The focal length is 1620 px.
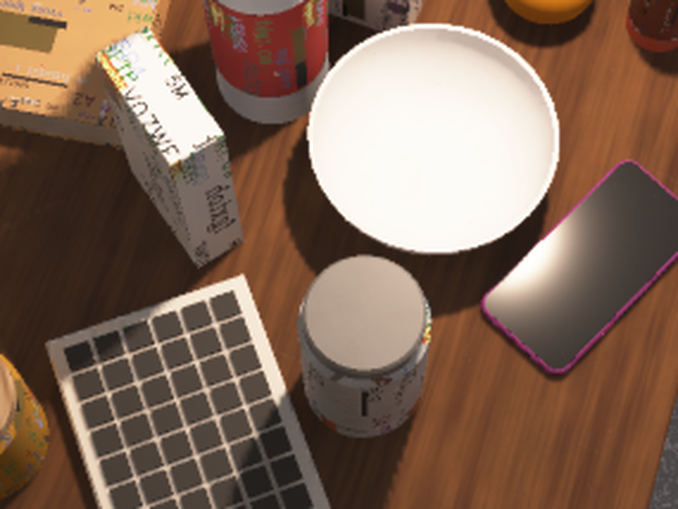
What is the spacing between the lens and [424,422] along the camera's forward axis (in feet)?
3.379

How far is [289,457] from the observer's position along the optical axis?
1006 mm

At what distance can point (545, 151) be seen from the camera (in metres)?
1.053

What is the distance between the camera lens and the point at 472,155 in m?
1.090

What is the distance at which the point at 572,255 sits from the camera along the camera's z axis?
1.060 m

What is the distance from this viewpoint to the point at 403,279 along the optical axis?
3.009 ft

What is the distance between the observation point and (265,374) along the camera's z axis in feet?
3.373
